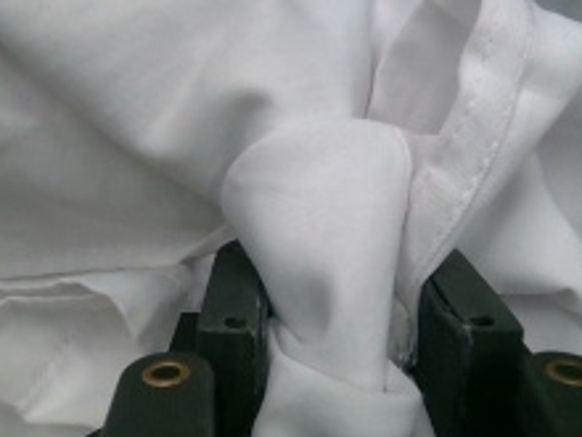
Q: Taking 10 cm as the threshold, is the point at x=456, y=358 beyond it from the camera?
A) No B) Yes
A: A
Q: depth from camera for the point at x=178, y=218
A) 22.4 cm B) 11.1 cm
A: B
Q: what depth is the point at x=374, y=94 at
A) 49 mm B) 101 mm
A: B
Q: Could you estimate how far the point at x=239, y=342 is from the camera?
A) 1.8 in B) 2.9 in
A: B
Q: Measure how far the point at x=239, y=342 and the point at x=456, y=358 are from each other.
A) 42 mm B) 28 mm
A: B
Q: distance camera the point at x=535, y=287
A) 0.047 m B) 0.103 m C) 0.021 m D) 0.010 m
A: B
